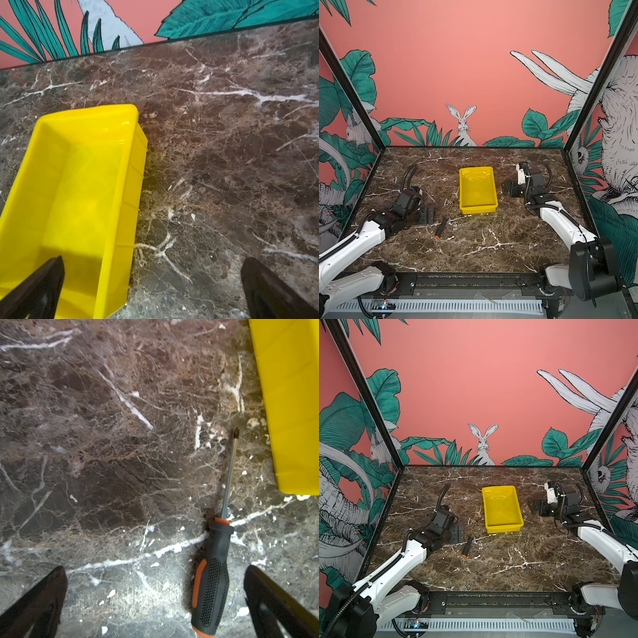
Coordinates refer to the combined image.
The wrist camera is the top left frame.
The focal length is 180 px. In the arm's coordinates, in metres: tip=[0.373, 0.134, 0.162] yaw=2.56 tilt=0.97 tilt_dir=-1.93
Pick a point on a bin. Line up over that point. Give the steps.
Bin: at (135, 165)
Spot straight below the gripper: (186, 264)
Gap right in the picture ≈ -0.048 m
Gap up in the picture ≈ 0.108 m
Picture right, in the arm's axes = (cos(yaw), sin(yaw)) = (cos(2.56), sin(2.56)) = (-0.836, 0.549)
Picture up, in the arm's axes = (-sin(yaw), cos(yaw)) = (-0.549, -0.836)
Move = gap right × picture right + gap up × picture up = -0.048 × (-0.836, 0.549) + 0.108 × (-0.549, -0.836) = (-0.019, -0.117) m
Target = tip + move = (0.373, 0.134) + (-0.019, -0.117) = (0.354, 0.017) m
Length of the move = √((-0.019)² + (-0.117)²) = 0.119 m
Lined up already (within 0.02 m)? 0.119 ≥ 0.02, so no
